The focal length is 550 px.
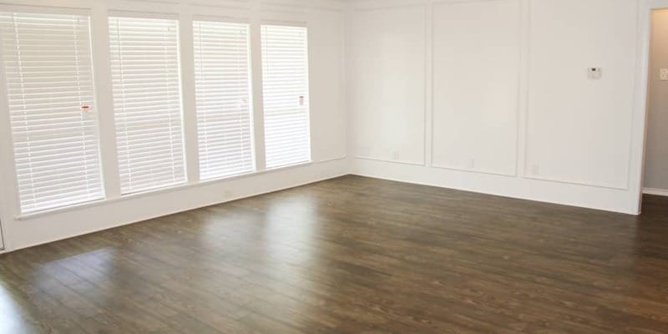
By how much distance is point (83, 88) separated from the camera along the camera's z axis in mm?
5371

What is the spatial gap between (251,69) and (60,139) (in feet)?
7.98

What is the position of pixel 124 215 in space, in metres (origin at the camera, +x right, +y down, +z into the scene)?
(-2.20, 0.51, 5.79)

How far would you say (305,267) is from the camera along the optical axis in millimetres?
4465

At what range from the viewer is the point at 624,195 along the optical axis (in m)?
5.93

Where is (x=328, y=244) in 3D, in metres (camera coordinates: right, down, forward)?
(-0.05, 0.71, 5.06)

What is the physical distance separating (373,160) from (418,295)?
14.3 feet

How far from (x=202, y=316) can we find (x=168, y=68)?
3305mm

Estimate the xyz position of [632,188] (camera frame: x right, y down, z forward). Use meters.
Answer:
(3.18, 0.23, 5.86)

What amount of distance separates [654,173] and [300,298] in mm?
5027

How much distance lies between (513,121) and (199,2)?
3926 millimetres

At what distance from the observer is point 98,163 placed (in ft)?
18.2

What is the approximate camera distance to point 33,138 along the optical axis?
5.07m

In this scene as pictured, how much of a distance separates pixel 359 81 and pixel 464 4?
1.93 metres

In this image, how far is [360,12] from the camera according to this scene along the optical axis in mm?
7934

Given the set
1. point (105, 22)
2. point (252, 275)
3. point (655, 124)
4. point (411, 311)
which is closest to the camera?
point (411, 311)

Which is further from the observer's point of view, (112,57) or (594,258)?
(112,57)

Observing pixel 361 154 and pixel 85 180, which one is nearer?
pixel 85 180

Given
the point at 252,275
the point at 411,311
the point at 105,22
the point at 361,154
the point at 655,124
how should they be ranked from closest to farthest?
the point at 411,311 → the point at 252,275 → the point at 105,22 → the point at 655,124 → the point at 361,154

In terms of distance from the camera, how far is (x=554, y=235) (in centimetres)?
519

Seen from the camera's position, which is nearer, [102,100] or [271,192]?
[102,100]

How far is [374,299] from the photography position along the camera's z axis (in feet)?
12.5

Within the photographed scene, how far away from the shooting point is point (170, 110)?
6.11 m
